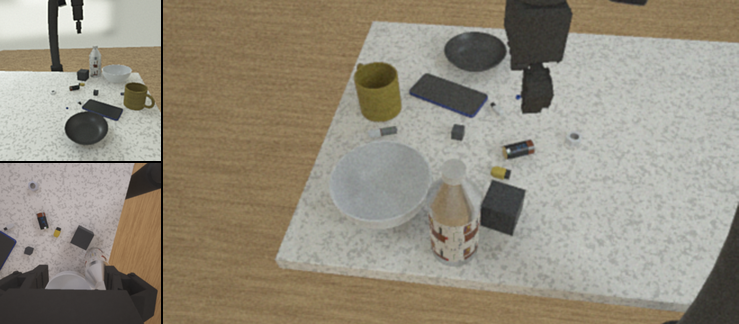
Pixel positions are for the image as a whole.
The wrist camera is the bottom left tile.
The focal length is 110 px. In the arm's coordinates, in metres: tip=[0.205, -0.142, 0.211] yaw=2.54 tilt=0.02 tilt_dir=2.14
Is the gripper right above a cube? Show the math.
Cube: at (82, 237)
Going straight down, the gripper lands at: (81, 236)
Gap right in the image ~ 0.004 m
Gap up in the image ~ -0.004 m
Image right, in the arm's axes = (cos(yaw), sin(yaw)) = (cos(2.54), sin(2.54)) = (-0.824, 0.566)
Image up, in the arm's axes = (-sin(yaw), cos(yaw)) = (-0.566, -0.824)
Move = gap right * image right + gap up * image up = 0.004 * (-0.824, 0.566) + (-0.004) * (-0.566, -0.824) = (-0.001, 0.006) m
New position = tip + move = (0.205, -0.142) + (-0.001, 0.006) = (0.204, -0.136) m
Distance to move = sqrt((-0.001)**2 + 0.006**2) = 0.006 m
Lined up (within 0.02 m)? 0.006 < 0.02, so yes
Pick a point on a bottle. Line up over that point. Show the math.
Bottle: at (95, 267)
Going straight down, the gripper lands at: (81, 236)
Gap right in the image ~ 0.036 m
Gap up in the image ~ -0.056 m
Image right, in the arm's axes = (cos(yaw), sin(yaw)) = (cos(2.54), sin(2.54)) = (-0.824, 0.566)
Image up, in the arm's axes = (-sin(yaw), cos(yaw)) = (-0.566, -0.824)
Move = gap right * image right + gap up * image up = 0.036 * (-0.824, 0.566) + (-0.056) * (-0.566, -0.824) = (0.002, 0.067) m
New position = tip + move = (0.205, -0.142) + (0.002, 0.067) = (0.207, -0.075) m
Distance to move = sqrt(0.002**2 + 0.067**2) = 0.067 m
Lined up before moving (within 0.02 m)? 0.067 >= 0.02, so no
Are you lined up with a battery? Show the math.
Battery: at (42, 221)
Going straight down, the gripper lands at: (81, 236)
Gap right in the image ~ -0.118 m
Gap up in the image ~ 0.040 m
Image right, in the arm's axes = (cos(yaw), sin(yaw)) = (cos(2.54), sin(2.54)) = (-0.824, 0.566)
Image up, in the arm's axes = (-sin(yaw), cos(yaw)) = (-0.566, -0.824)
Move = gap right * image right + gap up * image up = -0.118 * (-0.824, 0.566) + 0.040 * (-0.566, -0.824) = (0.075, -0.100) m
New position = tip + move = (0.205, -0.142) + (0.075, -0.100) = (0.280, -0.242) m
Distance to move = sqrt(0.075**2 + (-0.100)**2) = 0.125 m
Lined up (within 0.02 m)? 0.125 >= 0.02, so no
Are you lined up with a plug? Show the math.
Plug: at (57, 232)
Going straight down, the gripper lands at: (81, 236)
Gap right in the image ~ -0.077 m
Gap up in the image ~ 0.005 m
Image right, in the arm's axes = (cos(yaw), sin(yaw)) = (cos(2.54), sin(2.54)) = (-0.824, 0.566)
Image up, in the arm's axes = (-sin(yaw), cos(yaw)) = (-0.566, -0.824)
Move = gap right * image right + gap up * image up = -0.077 * (-0.824, 0.566) + 0.005 * (-0.566, -0.824) = (0.061, -0.048) m
New position = tip + move = (0.205, -0.142) + (0.061, -0.048) = (0.266, -0.190) m
Distance to move = sqrt(0.061**2 + (-0.048)**2) = 0.078 m
Lined up (within 0.02 m)? 0.078 >= 0.02, so no
